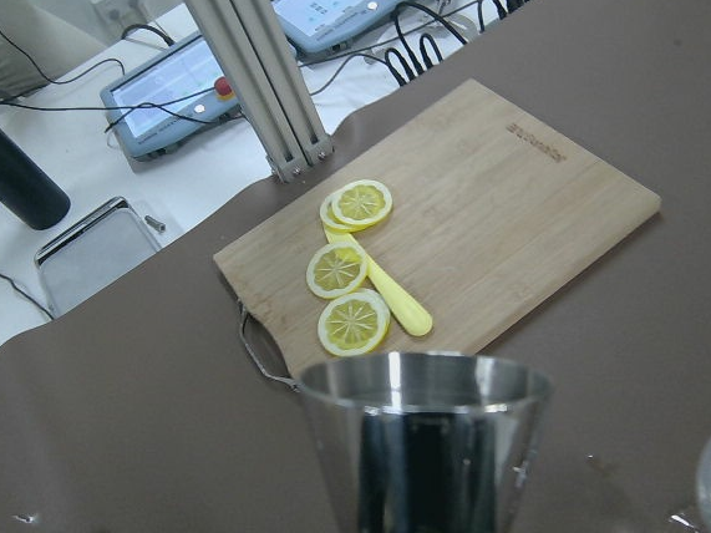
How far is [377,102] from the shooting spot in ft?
2.138

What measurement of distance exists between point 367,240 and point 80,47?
97.9 centimetres

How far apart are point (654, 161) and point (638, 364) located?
201 millimetres

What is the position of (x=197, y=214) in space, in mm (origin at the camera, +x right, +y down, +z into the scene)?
(-214, -70, 787)

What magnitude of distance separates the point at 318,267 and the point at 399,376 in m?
0.279

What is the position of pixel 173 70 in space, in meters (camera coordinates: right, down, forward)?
(-0.298, -0.322, 0.955)

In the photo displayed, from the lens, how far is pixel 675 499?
1.181ft

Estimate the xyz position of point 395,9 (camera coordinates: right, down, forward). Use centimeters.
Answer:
(6.2, -40.1, 90.3)

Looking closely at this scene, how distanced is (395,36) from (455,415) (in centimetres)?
80.8

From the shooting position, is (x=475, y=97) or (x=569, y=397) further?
(x=475, y=97)

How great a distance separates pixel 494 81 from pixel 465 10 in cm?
27.7

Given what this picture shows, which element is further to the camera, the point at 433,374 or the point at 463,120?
the point at 463,120

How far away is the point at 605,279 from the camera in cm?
45.9

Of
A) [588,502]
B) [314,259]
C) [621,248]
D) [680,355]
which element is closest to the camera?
[588,502]

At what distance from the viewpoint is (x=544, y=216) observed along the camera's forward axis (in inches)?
19.28

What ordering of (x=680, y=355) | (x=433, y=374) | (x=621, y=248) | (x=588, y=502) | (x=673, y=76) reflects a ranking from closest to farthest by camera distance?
(x=433, y=374), (x=588, y=502), (x=680, y=355), (x=621, y=248), (x=673, y=76)

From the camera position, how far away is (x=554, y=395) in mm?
418

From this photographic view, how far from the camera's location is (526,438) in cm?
20.2

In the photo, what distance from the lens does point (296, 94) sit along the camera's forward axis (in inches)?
21.89

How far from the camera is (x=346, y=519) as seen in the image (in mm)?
200

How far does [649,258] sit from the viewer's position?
459mm

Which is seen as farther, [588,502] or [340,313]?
[340,313]

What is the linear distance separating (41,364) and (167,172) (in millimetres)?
377
